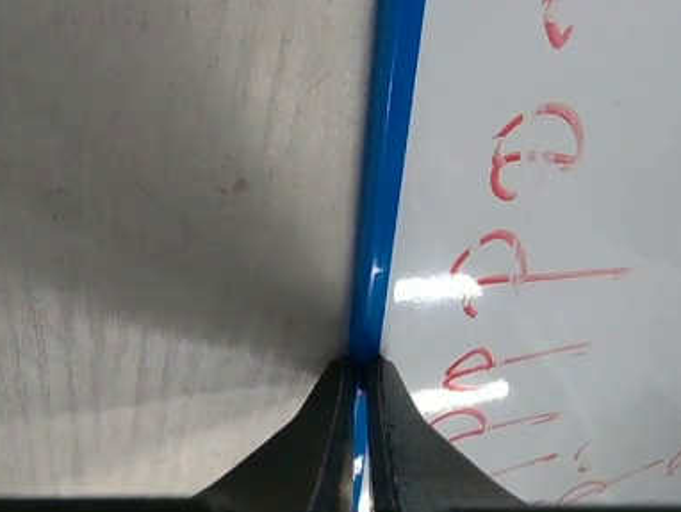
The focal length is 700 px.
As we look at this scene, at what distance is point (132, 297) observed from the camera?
4.57 inches

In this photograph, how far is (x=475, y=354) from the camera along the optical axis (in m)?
0.164

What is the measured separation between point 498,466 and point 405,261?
0.102 metres

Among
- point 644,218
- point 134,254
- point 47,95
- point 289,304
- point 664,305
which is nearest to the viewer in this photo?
point 47,95

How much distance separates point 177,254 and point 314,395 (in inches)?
1.29

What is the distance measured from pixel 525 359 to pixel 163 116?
0.371 ft

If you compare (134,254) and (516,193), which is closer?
(134,254)

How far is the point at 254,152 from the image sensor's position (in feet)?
0.355

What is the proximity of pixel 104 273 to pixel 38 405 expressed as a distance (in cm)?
3.1

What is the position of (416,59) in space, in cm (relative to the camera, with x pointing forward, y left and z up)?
(10.8, -1.2, 3.0)

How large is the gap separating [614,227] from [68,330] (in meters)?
0.114

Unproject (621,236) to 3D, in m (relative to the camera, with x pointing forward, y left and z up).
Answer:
(0.158, -0.064, 0.004)

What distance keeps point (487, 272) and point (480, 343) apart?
0.023 metres

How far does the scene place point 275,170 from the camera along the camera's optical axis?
0.367 feet

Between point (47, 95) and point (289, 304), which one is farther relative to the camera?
point (289, 304)

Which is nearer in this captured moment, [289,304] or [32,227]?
[32,227]

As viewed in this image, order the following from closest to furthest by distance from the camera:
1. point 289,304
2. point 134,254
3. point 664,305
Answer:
point 134,254
point 289,304
point 664,305

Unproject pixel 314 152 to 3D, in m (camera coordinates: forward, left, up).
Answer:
(0.113, 0.004, 0.016)

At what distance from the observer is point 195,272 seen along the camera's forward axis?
11.8 cm

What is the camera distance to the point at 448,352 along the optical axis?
0.159 m

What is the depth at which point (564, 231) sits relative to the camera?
0.485 ft

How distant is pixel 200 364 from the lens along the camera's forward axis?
13.2cm

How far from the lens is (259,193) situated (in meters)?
0.113
